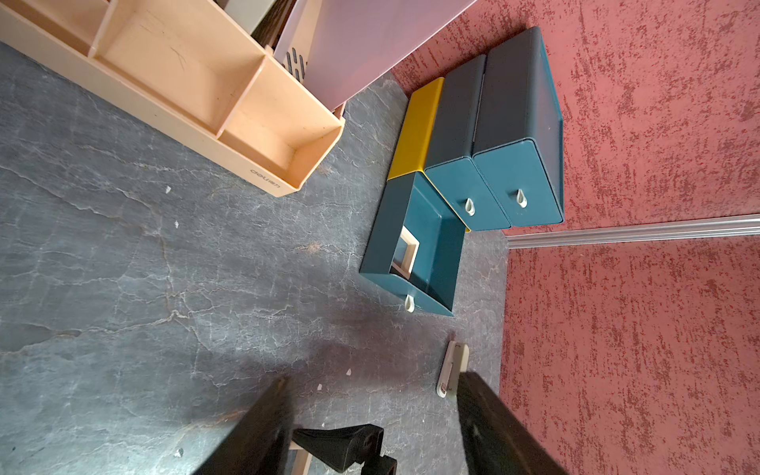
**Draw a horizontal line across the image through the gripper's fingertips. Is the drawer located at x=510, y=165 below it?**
No.

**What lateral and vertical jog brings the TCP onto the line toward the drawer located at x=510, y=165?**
Aiming the tool tip at the drawer located at x=510, y=165 without moving forward requires 17.1 cm to the right and 0.9 cm up.

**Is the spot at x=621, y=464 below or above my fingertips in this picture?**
In the picture, the spot at x=621, y=464 is below the fingertips.

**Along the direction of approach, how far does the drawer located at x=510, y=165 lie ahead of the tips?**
Only counting the approach direction, the drawer located at x=510, y=165 is forward of the fingertip plane by 28.0 cm.

